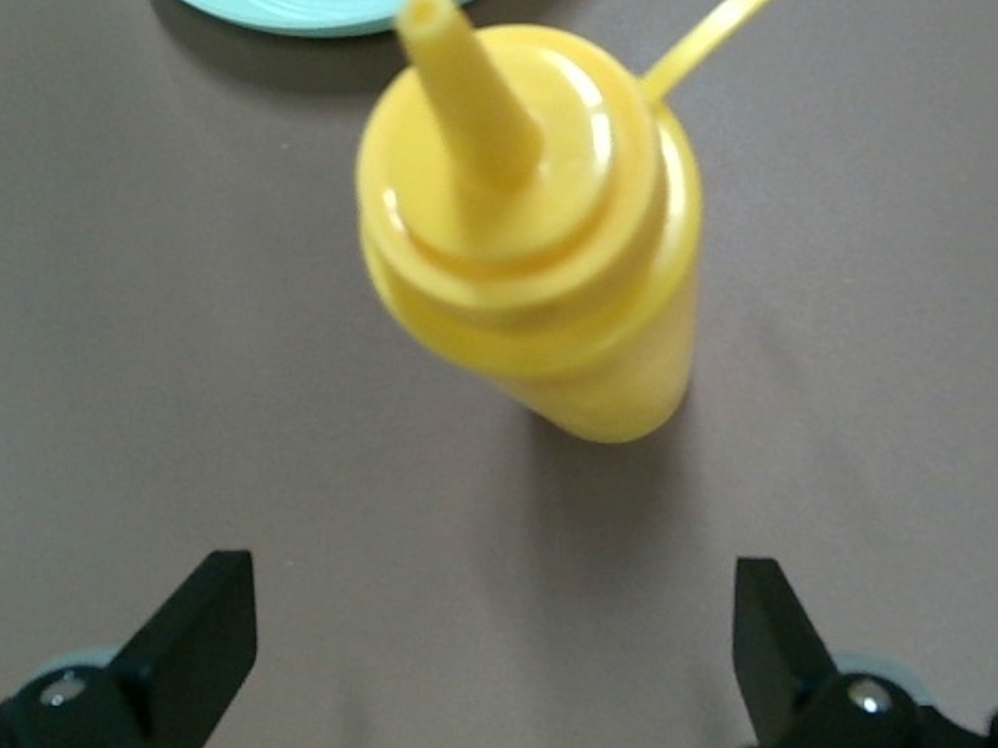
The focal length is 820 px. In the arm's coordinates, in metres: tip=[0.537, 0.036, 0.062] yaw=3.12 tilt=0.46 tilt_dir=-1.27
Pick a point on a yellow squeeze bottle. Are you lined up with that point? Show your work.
Yellow squeeze bottle: at (530, 187)
Going straight down, the gripper lands at: (552, 566)
Error right in the image ≈ 0.021 m, after correcting for the viewing angle (in raw pixels, the point is left of the landing spot)
Error up in the image ≈ 0.045 m
Image right, in the arm's axes = (cos(yaw), sin(yaw)) = (cos(3.12), sin(3.12)) = (-1.000, 0.022)
Image up, in the arm's axes = (-sin(yaw), cos(yaw)) = (-0.022, -1.000)
Move = error right × image right + error up × image up = 0.021 × (-1.000, 0.022) + 0.045 × (-0.022, -1.000) = (-0.022, -0.045) m
New position = tip + move = (0.537, 0.036) + (-0.022, -0.045) = (0.515, -0.009) m
Distance to move = √((-0.022)² + (-0.045)²) = 0.050 m
Lined up (within 0.02 m)? 0.050 ≥ 0.02, so no
